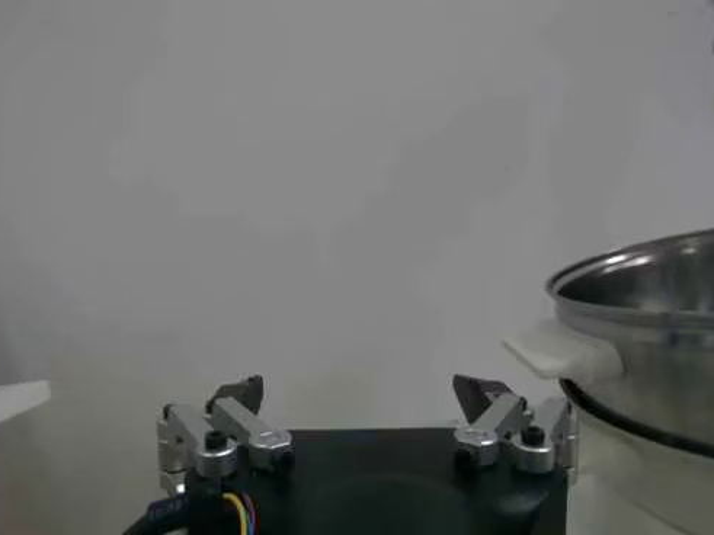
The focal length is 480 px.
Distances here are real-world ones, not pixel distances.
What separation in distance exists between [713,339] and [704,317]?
0.01 metres

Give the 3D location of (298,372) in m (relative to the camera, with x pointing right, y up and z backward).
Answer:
(-0.081, -0.146, -0.658)

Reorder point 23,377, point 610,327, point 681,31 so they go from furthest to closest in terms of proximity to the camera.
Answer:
point 23,377 → point 681,31 → point 610,327

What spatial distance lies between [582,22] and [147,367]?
72.6 cm

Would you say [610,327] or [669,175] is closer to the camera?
[610,327]

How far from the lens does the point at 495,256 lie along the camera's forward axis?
2.084ft

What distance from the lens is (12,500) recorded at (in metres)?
0.69

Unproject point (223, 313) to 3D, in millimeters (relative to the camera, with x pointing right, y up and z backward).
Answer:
(-185, -63, -649)

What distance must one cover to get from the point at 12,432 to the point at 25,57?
52.9 cm

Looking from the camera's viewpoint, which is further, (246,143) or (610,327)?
(246,143)

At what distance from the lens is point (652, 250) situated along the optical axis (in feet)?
1.42

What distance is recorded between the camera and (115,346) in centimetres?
65.6

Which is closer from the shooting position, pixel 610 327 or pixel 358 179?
pixel 610 327

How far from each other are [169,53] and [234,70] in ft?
0.29

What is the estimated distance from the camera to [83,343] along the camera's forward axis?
2.152 feet

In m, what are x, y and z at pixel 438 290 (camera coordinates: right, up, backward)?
(0.108, -0.030, -0.642)

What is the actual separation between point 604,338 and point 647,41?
1.645 feet

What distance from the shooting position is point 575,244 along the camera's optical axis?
631 millimetres

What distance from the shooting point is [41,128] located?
0.62 metres

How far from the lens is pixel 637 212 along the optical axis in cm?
62.5

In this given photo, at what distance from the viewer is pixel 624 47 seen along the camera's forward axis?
601 mm

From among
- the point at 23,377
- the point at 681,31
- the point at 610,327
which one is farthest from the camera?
the point at 23,377

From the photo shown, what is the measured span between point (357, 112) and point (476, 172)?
0.17m
